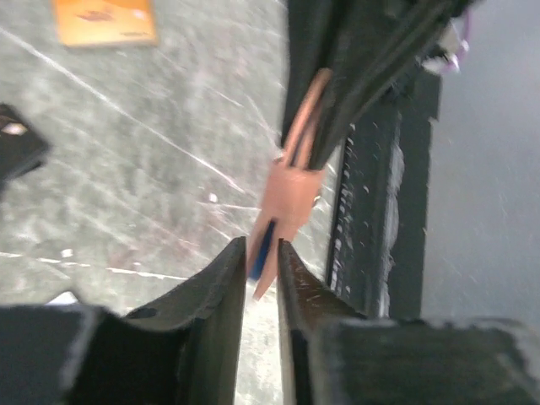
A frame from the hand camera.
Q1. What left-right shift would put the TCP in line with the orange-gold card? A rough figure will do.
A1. It's 17cm to the left.

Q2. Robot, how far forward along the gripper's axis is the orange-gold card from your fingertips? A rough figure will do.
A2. Something like 28cm.

